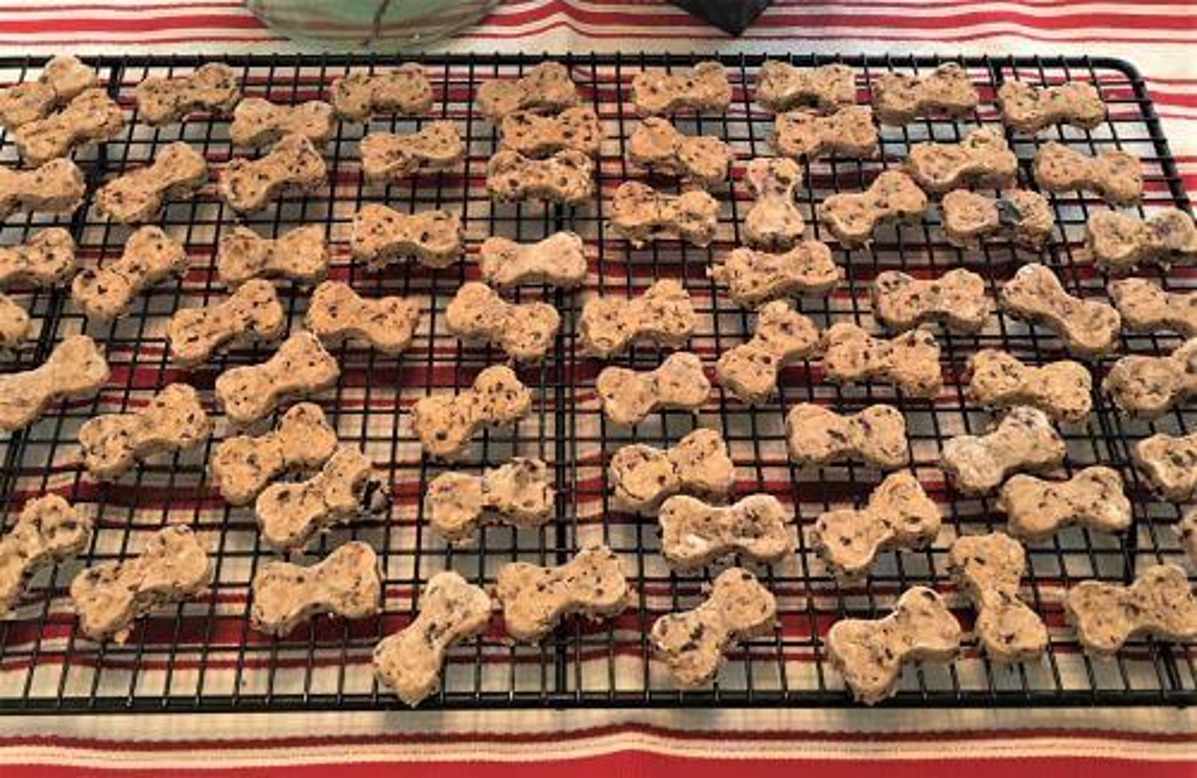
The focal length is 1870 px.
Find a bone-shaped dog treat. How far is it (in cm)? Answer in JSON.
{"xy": [140, 582], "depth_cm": 62.8}
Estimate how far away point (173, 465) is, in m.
0.675
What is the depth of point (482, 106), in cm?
77.8
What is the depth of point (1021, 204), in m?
0.743
